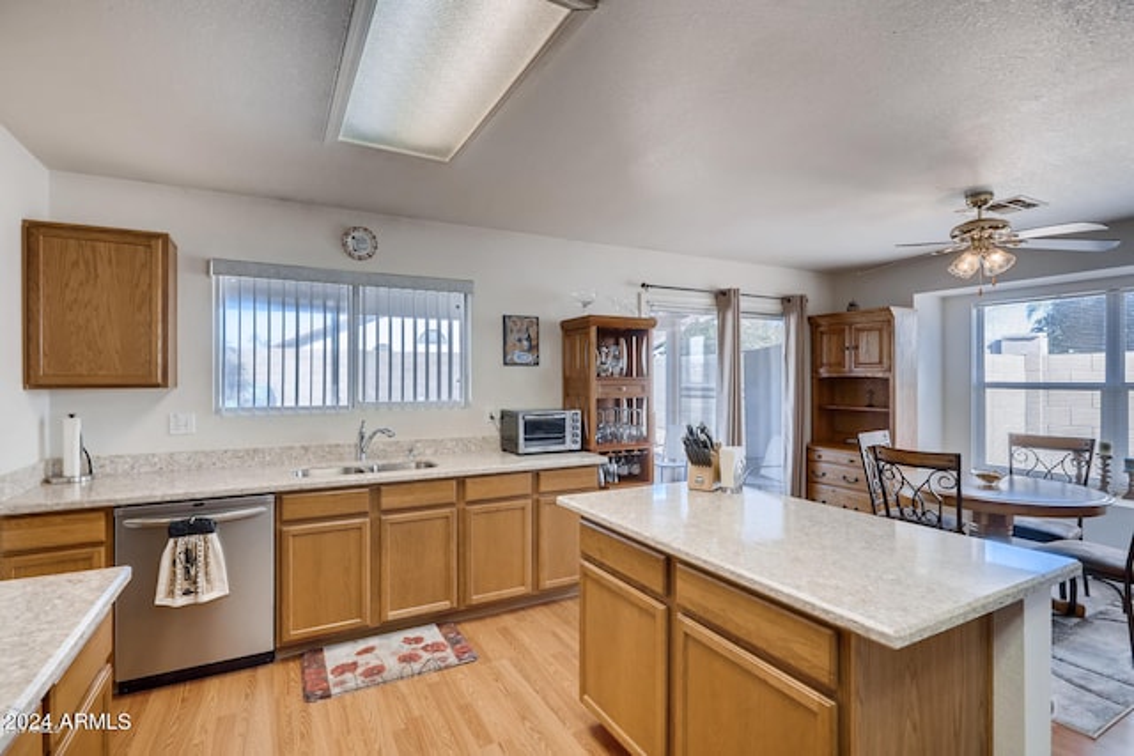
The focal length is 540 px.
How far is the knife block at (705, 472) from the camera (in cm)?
242.2
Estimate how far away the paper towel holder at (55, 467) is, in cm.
274.4
